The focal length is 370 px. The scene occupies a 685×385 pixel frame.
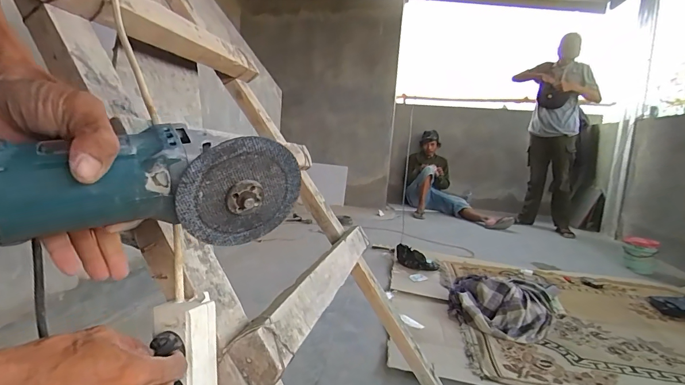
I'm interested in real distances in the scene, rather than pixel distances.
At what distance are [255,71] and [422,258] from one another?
143.9 cm

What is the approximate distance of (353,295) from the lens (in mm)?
1548

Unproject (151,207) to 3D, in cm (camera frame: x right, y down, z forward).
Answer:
(-14.3, 1.1, 27.7)

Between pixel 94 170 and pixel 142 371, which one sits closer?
pixel 94 170

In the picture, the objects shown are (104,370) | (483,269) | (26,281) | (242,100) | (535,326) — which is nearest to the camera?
(104,370)

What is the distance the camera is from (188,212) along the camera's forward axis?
27.0 cm

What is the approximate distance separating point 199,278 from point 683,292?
2491 mm

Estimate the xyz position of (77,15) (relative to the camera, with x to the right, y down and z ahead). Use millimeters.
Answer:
(-368, -246, 513)

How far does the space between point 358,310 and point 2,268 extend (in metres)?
1.114

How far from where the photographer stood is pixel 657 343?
1356 millimetres

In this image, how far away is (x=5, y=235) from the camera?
230 mm

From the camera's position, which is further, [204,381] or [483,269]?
[483,269]

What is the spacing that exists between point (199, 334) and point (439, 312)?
132.2 centimetres

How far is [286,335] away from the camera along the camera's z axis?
17.35 inches

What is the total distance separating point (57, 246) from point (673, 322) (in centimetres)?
213.7

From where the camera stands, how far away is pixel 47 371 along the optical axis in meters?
0.257

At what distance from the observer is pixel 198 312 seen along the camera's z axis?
38.3cm

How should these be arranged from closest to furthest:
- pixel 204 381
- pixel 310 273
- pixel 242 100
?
pixel 204 381 → pixel 310 273 → pixel 242 100

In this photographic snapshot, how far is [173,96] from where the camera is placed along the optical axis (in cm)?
72.1

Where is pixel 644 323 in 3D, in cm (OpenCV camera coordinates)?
(131.5, 57.2, 160.6)

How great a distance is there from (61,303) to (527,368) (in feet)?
4.730

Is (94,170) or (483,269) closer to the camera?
(94,170)

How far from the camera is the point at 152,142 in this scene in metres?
0.272
